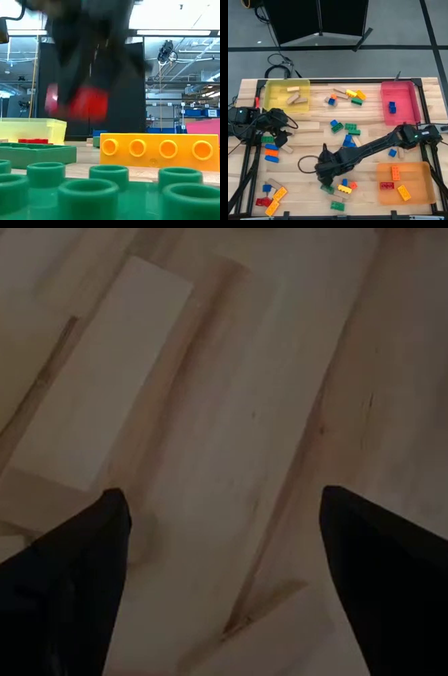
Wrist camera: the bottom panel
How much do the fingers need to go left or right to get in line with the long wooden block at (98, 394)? left 60 millimetres
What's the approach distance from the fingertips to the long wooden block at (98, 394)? 135 millimetres
